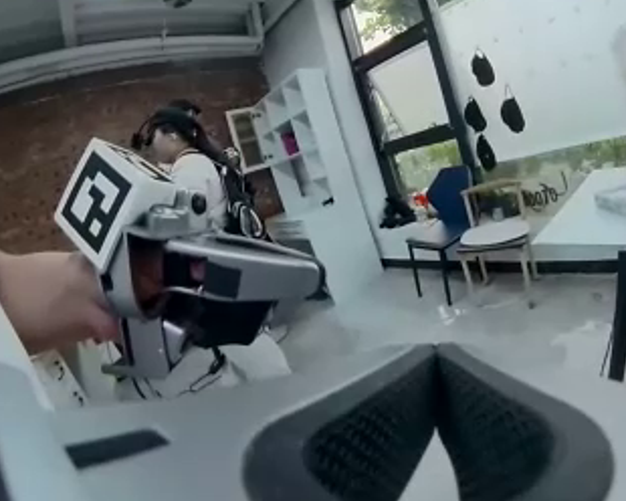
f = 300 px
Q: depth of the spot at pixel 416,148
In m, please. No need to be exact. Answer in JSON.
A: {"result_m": 2.4}
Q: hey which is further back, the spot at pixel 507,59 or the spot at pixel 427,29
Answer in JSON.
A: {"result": "spot at pixel 427,29"}
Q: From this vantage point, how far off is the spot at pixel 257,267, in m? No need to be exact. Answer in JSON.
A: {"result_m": 0.2}
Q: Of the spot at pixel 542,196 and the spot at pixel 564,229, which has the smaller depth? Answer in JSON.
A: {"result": "spot at pixel 564,229"}
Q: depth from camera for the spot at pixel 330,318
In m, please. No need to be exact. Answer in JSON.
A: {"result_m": 2.4}
